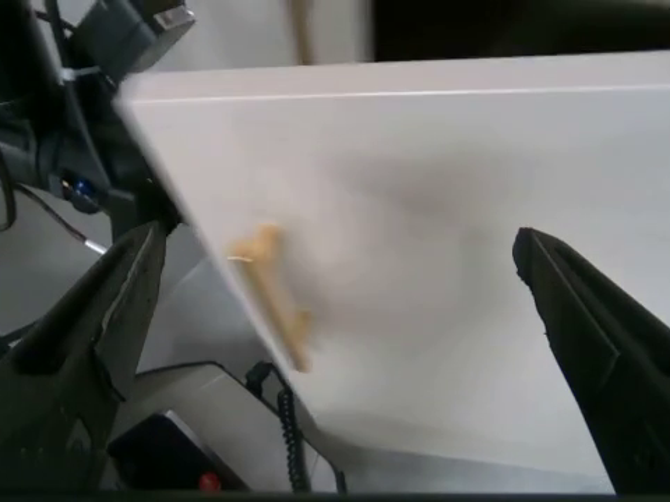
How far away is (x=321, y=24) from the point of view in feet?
1.203

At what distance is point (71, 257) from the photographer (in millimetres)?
764

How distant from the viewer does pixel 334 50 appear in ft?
1.256

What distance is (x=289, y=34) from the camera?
0.398m

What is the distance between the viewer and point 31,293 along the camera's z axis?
0.734 m

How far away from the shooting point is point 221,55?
504mm
